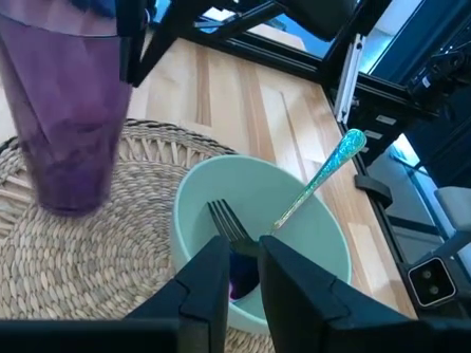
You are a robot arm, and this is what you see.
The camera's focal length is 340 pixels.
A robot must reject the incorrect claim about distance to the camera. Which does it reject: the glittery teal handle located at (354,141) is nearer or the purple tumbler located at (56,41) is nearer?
the glittery teal handle is nearer
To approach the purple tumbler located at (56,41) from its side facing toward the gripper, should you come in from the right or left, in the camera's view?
right
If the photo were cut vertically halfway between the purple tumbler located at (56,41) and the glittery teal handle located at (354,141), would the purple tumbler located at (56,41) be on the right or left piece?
left
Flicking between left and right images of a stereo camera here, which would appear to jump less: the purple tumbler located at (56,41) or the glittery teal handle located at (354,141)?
the glittery teal handle
